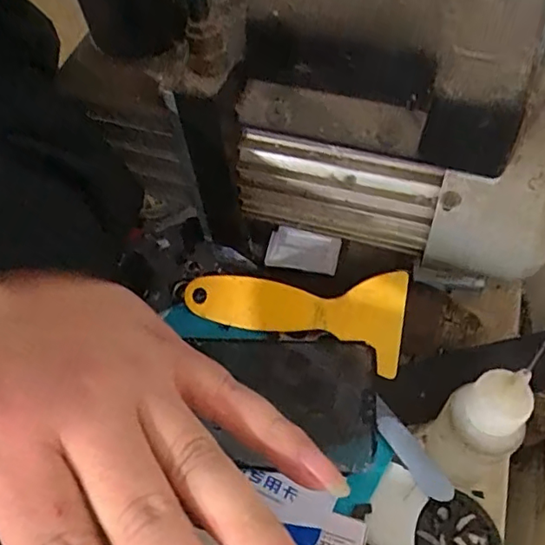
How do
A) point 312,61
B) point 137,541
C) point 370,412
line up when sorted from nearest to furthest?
point 137,541 < point 312,61 < point 370,412

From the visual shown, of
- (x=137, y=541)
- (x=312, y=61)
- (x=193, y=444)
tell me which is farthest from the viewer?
(x=312, y=61)

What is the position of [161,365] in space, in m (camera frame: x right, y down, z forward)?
(-0.038, 0.032, 0.191)

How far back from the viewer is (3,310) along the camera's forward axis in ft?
0.600

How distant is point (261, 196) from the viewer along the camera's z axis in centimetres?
30.4

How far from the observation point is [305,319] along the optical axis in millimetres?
329

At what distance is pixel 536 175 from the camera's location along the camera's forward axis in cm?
24.8

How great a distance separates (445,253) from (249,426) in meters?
0.151

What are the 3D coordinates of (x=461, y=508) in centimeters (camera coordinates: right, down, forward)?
(9.7, 12.2, 28.8)

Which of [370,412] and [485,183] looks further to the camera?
[370,412]

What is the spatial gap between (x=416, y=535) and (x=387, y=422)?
0.056 m

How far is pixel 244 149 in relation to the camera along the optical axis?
0.946 feet

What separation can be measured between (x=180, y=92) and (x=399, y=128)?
0.334ft

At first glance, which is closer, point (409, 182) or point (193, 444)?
point (193, 444)

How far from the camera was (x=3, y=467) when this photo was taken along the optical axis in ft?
0.506

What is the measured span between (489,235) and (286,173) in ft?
0.341

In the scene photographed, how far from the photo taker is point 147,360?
189 millimetres

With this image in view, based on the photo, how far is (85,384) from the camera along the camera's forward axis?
170mm

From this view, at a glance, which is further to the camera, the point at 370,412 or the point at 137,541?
the point at 370,412

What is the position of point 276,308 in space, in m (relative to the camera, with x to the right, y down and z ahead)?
(0.002, 0.022, 0.335)

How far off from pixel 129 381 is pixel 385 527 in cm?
17.3

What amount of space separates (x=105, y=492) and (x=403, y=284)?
203 millimetres

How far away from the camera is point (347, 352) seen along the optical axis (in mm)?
317
